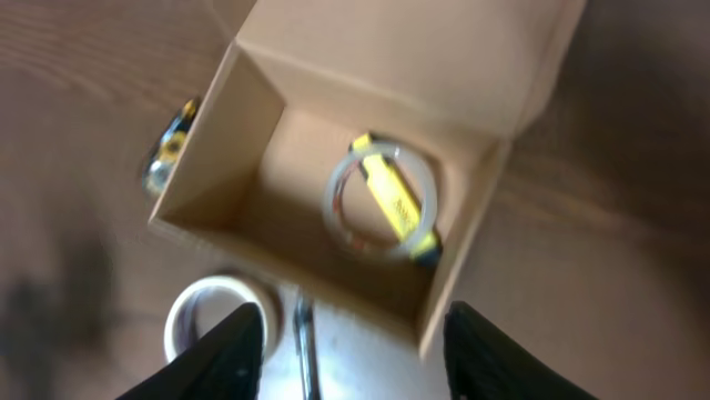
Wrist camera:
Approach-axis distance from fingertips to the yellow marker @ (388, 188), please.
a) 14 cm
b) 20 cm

b) 20 cm

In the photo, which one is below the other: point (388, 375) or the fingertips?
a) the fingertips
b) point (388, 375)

b) point (388, 375)

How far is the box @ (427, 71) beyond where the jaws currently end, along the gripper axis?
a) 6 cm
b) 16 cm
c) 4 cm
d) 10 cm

b) 16 cm

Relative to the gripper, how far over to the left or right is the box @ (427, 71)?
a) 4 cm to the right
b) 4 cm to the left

a) 4 cm to the right

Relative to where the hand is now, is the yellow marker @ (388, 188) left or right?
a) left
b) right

b) right

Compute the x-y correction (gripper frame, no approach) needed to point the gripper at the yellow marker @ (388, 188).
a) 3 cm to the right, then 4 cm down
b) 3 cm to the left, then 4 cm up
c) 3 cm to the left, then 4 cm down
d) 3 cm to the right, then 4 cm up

a) 3 cm to the right, then 4 cm down

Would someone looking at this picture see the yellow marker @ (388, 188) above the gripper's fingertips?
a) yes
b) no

a) yes

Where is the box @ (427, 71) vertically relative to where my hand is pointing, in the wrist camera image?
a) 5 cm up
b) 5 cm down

a) 5 cm up

